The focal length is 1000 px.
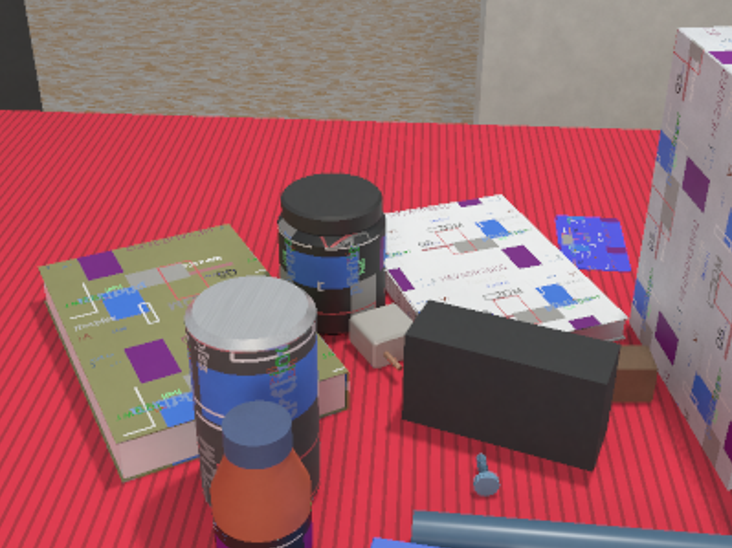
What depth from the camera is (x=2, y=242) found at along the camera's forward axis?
0.802m

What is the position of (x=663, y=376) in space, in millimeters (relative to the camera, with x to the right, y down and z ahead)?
(194, 67, 650)

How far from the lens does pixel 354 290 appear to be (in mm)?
673

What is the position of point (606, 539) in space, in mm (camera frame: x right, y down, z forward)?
(121, 133, 502)

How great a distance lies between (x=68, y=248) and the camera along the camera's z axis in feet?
2.609

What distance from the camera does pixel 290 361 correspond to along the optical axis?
0.493 m

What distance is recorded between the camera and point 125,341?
63.8 centimetres

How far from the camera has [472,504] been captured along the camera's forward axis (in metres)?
0.557

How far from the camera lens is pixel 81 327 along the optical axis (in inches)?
25.66

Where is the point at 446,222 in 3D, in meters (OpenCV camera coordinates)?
(0.065, -0.041, 0.798)

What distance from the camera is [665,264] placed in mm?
636

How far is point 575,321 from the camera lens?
0.679 meters
